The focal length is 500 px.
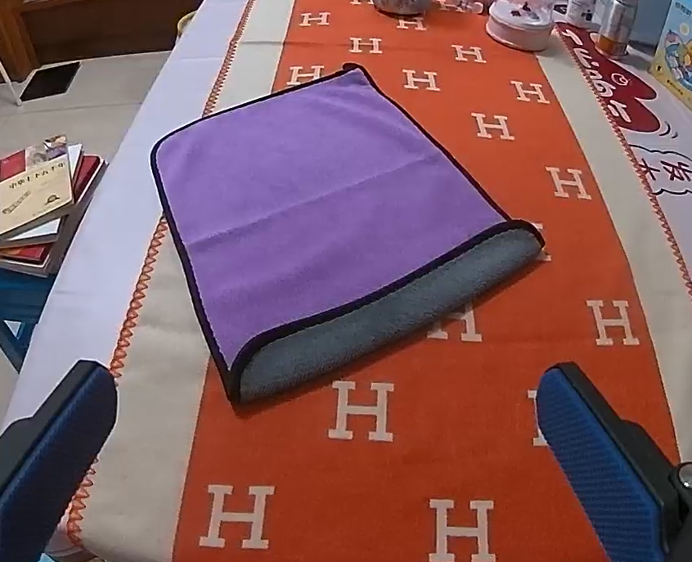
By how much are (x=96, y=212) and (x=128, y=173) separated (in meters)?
0.062

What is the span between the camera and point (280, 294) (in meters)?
0.412

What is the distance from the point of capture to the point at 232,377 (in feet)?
1.138

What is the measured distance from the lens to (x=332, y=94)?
0.579 metres

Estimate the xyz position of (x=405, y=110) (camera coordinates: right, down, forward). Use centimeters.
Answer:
(7.2, -20.2, 57.2)

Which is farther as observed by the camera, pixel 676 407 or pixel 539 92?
pixel 539 92

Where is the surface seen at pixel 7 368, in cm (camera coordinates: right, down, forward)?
(-92.7, 27.0, 115.5)

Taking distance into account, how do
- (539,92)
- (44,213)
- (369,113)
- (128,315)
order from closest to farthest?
(128,315) < (369,113) < (539,92) < (44,213)

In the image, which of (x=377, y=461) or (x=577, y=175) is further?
(x=577, y=175)

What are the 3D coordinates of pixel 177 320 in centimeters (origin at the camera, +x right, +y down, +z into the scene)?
(-13.9, 3.5, 40.1)

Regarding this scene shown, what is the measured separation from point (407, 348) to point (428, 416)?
58 millimetres

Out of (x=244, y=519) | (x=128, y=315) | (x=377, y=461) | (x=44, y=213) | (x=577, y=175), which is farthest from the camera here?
(x=44, y=213)

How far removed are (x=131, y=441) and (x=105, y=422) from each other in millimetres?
271

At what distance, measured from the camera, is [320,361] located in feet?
1.208

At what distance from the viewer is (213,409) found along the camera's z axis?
357 millimetres

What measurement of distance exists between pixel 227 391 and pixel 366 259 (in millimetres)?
165

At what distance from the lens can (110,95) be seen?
6.160 feet

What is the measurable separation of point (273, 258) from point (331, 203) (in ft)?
0.275

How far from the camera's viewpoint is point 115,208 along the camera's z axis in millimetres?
474

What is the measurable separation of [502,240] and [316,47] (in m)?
0.416

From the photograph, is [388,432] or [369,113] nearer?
[388,432]

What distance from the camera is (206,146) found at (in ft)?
1.714

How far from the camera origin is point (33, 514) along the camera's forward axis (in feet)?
0.228
